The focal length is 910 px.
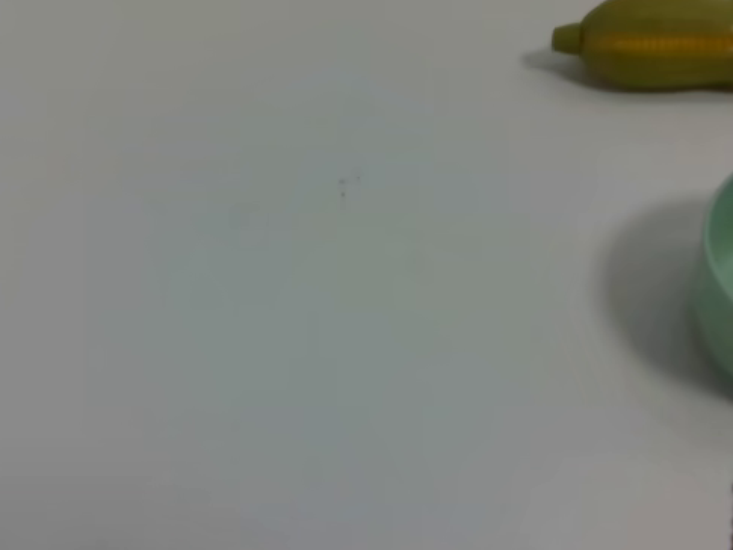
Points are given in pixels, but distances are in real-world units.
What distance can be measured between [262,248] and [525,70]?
207mm

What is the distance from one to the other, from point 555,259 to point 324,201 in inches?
5.01

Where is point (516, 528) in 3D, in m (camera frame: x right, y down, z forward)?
(0.062, 0.105, 0.380)

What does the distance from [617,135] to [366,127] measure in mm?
143

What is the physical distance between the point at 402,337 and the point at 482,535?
0.105 m

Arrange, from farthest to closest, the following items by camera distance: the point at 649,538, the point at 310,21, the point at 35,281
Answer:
the point at 310,21 > the point at 35,281 > the point at 649,538

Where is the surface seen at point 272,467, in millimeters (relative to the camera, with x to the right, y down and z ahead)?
(-41, 84, 399)

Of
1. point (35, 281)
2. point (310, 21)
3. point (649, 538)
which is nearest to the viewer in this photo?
point (649, 538)

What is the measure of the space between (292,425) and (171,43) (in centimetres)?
29.8

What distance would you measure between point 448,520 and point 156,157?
0.270 metres

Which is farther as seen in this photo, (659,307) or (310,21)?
(310,21)

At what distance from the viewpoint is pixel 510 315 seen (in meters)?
0.449

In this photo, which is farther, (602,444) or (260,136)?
(260,136)

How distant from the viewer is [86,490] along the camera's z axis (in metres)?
0.393

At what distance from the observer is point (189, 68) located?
1.890ft

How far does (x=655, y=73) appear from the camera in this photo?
1.715ft

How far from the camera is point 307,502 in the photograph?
0.388m

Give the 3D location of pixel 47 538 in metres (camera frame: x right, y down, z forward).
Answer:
(-0.133, 0.110, 0.379)

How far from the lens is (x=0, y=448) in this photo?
40.7 cm

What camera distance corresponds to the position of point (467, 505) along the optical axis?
386 mm

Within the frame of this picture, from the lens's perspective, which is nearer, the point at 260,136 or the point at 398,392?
the point at 398,392

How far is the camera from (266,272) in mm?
469

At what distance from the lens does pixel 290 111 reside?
0.549 m
